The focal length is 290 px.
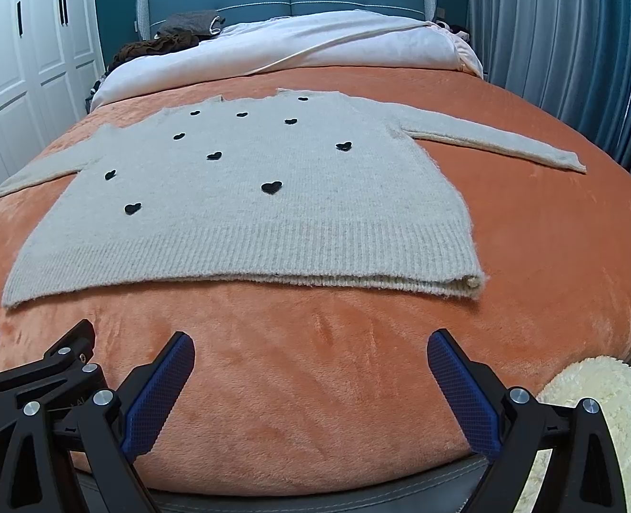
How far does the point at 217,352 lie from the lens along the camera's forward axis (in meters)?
0.171

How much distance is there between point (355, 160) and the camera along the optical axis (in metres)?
0.324

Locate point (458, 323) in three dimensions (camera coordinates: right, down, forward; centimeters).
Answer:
(9.8, 4.6, 18.3)

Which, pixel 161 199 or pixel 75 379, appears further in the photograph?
pixel 161 199

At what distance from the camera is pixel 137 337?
17.3cm

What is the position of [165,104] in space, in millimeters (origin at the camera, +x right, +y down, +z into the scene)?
(-402, -409, 650)

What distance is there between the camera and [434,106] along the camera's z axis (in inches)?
22.53

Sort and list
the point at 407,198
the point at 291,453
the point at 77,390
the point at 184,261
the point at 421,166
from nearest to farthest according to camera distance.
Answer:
1. the point at 77,390
2. the point at 291,453
3. the point at 184,261
4. the point at 407,198
5. the point at 421,166

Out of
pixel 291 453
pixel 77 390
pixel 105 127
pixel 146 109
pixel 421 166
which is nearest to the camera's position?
pixel 77 390

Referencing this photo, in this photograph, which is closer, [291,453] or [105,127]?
[291,453]

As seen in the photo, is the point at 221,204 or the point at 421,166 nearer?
the point at 221,204

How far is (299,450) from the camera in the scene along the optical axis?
5.14 inches

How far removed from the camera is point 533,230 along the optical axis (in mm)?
255

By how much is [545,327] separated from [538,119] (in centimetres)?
85.0

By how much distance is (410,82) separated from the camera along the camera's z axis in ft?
2.544

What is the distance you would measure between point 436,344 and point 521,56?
2035 millimetres

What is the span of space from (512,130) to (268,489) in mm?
728

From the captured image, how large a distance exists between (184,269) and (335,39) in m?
1.107

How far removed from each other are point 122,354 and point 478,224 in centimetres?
32.2

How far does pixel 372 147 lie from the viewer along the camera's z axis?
13.72 inches

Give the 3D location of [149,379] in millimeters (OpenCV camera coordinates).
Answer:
(-51, 38, 75)

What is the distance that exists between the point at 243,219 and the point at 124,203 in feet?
0.517

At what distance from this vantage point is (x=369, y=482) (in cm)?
12.3
